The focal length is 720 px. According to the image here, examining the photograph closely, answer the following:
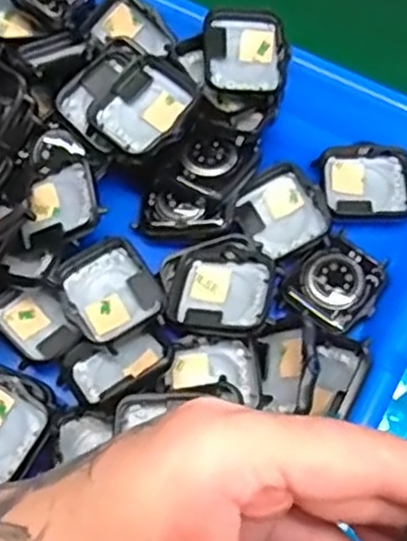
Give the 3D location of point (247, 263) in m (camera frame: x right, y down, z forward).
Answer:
(0.019, -0.003, 0.305)

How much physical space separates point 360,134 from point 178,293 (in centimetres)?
11.6

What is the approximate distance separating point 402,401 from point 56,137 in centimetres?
19.0

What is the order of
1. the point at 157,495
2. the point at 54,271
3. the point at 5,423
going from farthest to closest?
the point at 54,271 > the point at 5,423 > the point at 157,495

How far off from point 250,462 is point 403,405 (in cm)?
14.9

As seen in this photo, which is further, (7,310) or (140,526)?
(7,310)

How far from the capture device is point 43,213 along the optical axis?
0.31 m

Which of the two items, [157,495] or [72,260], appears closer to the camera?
[157,495]

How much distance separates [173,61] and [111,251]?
0.09 m

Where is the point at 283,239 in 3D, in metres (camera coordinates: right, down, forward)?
(0.036, -0.014, 0.323)

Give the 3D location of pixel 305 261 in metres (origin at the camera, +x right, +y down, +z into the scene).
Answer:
(0.045, -0.004, 0.313)

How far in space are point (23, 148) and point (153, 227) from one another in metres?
0.07

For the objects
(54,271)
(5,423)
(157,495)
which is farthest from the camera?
(54,271)

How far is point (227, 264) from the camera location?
30.9 cm

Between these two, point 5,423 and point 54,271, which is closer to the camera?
point 5,423

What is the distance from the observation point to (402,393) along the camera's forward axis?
0.995 feet

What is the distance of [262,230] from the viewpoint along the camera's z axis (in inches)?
12.86

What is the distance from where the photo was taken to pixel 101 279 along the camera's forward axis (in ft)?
1.02

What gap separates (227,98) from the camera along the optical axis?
322mm

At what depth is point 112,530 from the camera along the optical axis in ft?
0.56

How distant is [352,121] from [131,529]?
229mm

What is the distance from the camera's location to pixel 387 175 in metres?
0.34

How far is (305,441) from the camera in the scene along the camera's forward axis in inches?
6.93
